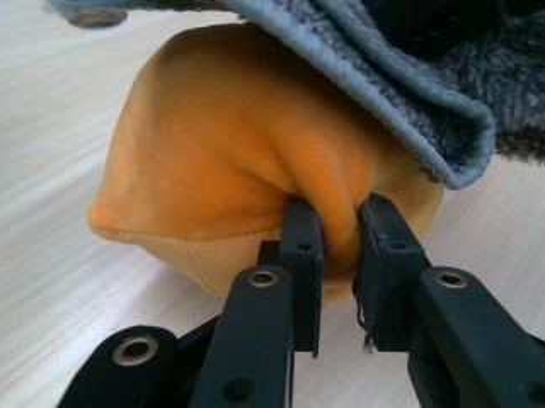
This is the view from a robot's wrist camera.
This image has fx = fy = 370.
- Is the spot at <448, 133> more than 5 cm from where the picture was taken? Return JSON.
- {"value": true}
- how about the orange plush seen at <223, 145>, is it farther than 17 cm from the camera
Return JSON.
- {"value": false}
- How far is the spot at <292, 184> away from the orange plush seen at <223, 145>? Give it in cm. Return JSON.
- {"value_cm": 2.0}
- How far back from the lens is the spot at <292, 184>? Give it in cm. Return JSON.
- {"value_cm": 9.6}
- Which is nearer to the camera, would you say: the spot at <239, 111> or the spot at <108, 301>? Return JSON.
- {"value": "spot at <239, 111>"}
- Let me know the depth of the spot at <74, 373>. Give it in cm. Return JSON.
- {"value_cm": 16.0}
